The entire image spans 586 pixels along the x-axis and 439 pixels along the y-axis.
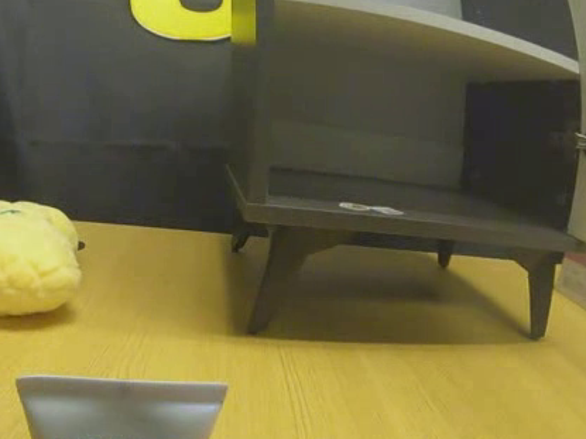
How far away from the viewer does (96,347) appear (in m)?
0.329

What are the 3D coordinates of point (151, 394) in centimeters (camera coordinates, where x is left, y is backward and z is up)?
(3.1, -9.8, -4.7)

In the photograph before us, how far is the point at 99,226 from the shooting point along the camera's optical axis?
0.723 meters

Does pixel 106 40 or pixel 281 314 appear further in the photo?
pixel 106 40

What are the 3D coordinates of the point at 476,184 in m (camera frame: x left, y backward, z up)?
(-0.266, -0.622, 0.060)

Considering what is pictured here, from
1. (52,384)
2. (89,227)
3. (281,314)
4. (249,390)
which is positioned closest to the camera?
(52,384)

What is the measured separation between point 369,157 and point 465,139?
0.536 ft

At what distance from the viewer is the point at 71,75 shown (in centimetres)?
77.7

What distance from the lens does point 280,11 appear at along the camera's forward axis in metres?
0.355

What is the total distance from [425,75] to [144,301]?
501 millimetres

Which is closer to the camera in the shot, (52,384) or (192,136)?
(52,384)

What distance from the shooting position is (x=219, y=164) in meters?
0.847

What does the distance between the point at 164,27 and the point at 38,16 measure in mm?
262

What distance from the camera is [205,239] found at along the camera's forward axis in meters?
0.707

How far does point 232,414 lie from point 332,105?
45.3 cm

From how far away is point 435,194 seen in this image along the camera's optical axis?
55.4 centimetres

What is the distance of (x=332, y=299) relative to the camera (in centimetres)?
51.9

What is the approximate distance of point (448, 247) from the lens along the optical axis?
27.83 inches

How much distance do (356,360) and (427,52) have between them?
0.368 m

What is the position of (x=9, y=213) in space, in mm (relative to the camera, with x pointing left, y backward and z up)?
(243, -348, 10)

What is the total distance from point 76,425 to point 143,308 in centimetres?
34.9

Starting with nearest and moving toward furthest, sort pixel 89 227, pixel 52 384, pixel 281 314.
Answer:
pixel 52 384 → pixel 281 314 → pixel 89 227
